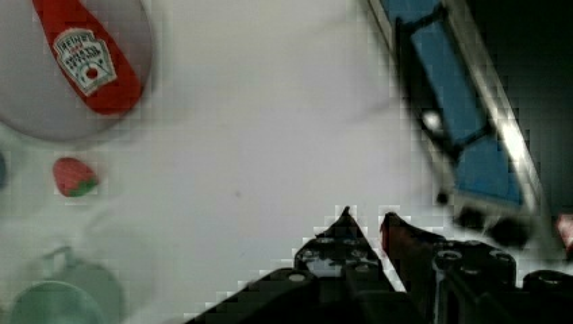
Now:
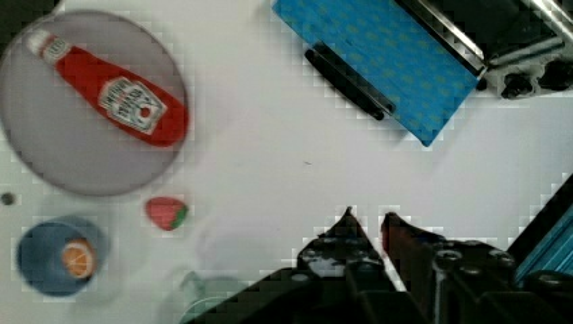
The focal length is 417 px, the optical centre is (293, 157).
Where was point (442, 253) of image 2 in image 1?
on the gripper
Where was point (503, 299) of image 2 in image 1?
on the gripper
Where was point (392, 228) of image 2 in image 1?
on the gripper
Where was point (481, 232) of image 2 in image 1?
hidden
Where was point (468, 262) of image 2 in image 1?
on the gripper
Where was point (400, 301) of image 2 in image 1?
on the gripper
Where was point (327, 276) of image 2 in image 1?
on the gripper
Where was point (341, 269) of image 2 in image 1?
on the gripper
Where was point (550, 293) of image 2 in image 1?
on the gripper
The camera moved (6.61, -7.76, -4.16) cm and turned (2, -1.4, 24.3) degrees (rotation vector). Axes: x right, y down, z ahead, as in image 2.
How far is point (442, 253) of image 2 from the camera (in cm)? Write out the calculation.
In image 1: it moves with the camera, so can't triangulate
Depth by eye ≈ 12.6 cm
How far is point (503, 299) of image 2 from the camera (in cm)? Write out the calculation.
In image 1: it moves with the camera, so can't triangulate
Depth by eye ≈ 8.8 cm
